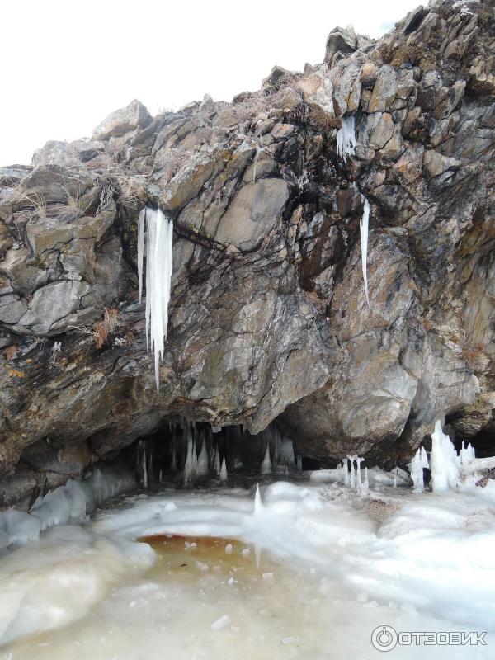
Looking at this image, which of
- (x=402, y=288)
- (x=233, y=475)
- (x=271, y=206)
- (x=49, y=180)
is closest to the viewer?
(x=49, y=180)

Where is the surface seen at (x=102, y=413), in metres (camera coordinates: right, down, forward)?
(-3.94, 2.28, 10.97)

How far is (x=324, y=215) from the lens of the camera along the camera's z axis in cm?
1104

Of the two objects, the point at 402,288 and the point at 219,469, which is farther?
the point at 219,469

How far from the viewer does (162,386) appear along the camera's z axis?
11062mm

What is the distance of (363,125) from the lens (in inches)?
417

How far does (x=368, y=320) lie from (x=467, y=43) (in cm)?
741

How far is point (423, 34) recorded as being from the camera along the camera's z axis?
10031 millimetres

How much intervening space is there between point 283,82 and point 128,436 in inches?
465

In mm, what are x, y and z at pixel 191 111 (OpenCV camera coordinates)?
(-1576, -6177, 11422)

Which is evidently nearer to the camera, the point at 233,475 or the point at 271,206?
the point at 271,206

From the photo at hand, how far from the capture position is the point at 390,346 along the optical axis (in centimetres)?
1237

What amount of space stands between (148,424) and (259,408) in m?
3.74

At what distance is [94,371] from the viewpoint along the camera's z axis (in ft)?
31.9

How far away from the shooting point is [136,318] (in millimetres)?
9734

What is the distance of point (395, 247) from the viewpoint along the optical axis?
1177 cm

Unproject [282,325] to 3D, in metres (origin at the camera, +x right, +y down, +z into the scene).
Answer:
(1.00, -0.13, 11.47)

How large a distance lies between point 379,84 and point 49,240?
8873mm

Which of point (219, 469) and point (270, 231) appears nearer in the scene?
point (270, 231)

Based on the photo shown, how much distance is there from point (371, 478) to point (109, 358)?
949cm

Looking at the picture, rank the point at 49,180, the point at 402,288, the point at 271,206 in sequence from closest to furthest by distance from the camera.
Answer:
1. the point at 49,180
2. the point at 271,206
3. the point at 402,288

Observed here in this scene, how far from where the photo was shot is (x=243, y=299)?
10867 millimetres

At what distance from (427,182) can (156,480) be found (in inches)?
519
